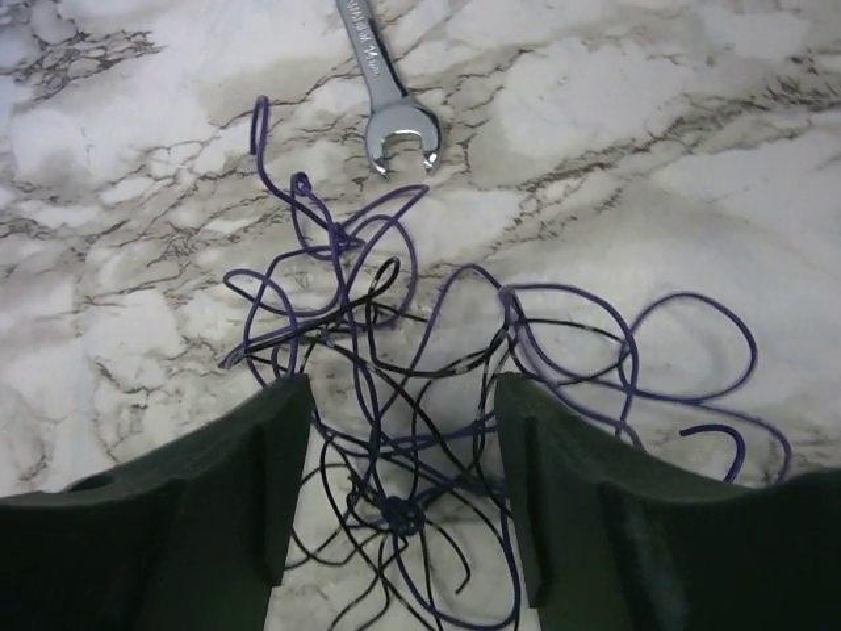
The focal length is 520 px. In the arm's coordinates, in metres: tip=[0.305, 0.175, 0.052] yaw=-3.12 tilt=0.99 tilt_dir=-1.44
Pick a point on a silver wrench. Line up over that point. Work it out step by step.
Silver wrench: pixel (398, 115)
Spot straight below the gripper: (425, 384)
Gap right in the picture ≈ -0.007 m
Gap up in the picture ≈ 0.097 m
Picture right, in the arm's axes = (cos(yaw), sin(yaw)) = (cos(-3.12), sin(-3.12)) = (-1.000, -0.022)
Picture up, in the arm's axes = (-sin(yaw), cos(yaw)) = (0.022, -1.000)
Move = gap right × picture right + gap up × picture up = -0.007 × (-1.000, -0.022) + 0.097 × (0.022, -1.000) = (0.009, -0.097) m
New position = tip + move = (0.305, 0.175) + (0.009, -0.097) = (0.314, 0.078) m
Distance to move = √(0.009² + (-0.097)²) = 0.097 m
Already lined up (within 0.02 m)? 0.097 ≥ 0.02, so no
